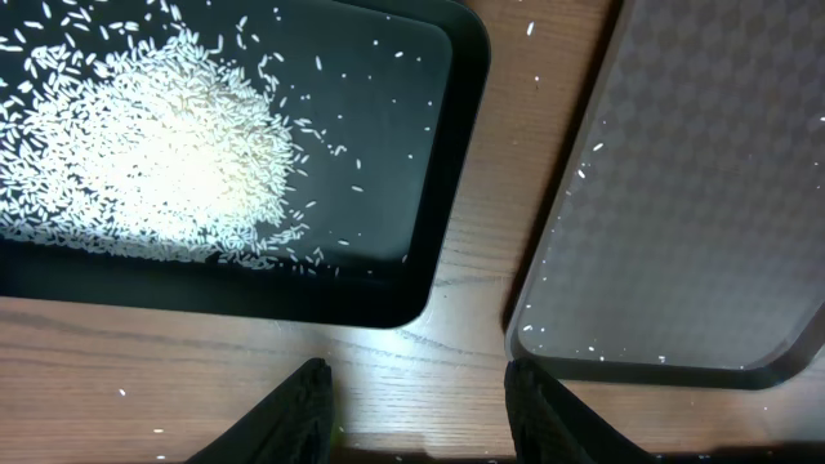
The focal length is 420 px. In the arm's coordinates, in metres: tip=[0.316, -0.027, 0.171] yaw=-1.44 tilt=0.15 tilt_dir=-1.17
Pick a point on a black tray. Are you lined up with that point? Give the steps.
Black tray: at (391, 218)
Spot straight below the gripper: (372, 170)
Error right in the image ≈ 0.012 m
Error up in the image ≈ -0.033 m
Image right, in the arm's axes = (cos(yaw), sin(yaw)) = (cos(-1.44), sin(-1.44)) = (0.130, -0.991)
Image up, in the arm's axes = (-sin(yaw), cos(yaw)) = (0.991, 0.130)
Move = error right * image right + error up * image up = 0.012 * (0.130, -0.991) + (-0.033) * (0.991, 0.130) = (-0.031, -0.016) m
Goal = tip + move = (0.316, -0.027) + (-0.031, -0.016) = (0.285, -0.043) m
Length of the move = sqrt((-0.031)^2 + (-0.016)^2) = 0.035 m
Lined up (within 0.02 m)? 0.035 >= 0.02, so no
